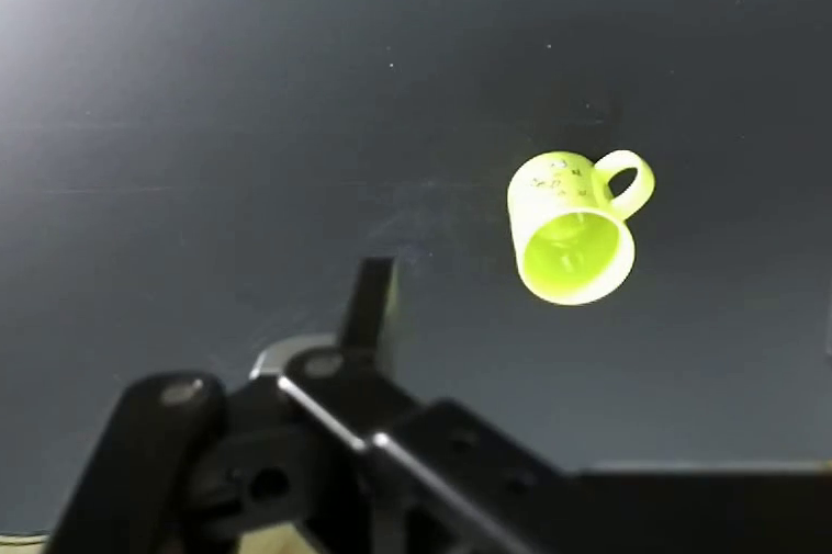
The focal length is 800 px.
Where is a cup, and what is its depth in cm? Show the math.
Pixel: (542, 200)
Opposite edges: (580, 153), (583, 303)
Apparent size = √((583 - 580)² + (303 - 153)²) = 150 px
Physical size ≈ 12.2 cm
Distance from the camera = focal length · physical size / apparent size = 800 · 12.2 / 150 = 65.1 cm
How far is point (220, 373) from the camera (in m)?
0.776
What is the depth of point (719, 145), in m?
0.674
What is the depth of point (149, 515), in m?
0.086
